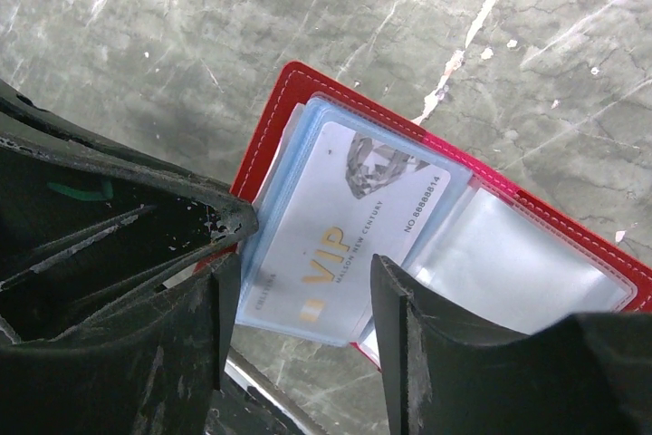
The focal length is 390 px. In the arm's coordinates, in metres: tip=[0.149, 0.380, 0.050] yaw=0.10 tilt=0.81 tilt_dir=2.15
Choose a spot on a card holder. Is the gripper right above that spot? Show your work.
Card holder: at (498, 246)
Going straight down, the gripper lands at: (310, 261)
Offset right in the picture ~ 0.066 m
Offset up in the picture ~ 0.007 m
Picture right, in the arm's axes = (cos(yaw), sin(yaw)) = (cos(0.10), sin(0.10)) = (0.995, 0.100)
Picture up, in the arm's axes = (-sin(yaw), cos(yaw)) = (-0.100, 0.995)
Move = offset right * picture right + offset up * picture up = 0.066 * (0.995, 0.100) + 0.007 * (-0.100, 0.995) = (0.065, 0.014) m
Target = tip + move = (0.149, 0.380) + (0.065, 0.014) = (0.214, 0.394) m
Distance to move = sqrt(0.065**2 + 0.014**2) = 0.066 m
Lined up (within 0.02 m)? 0.066 >= 0.02, so no
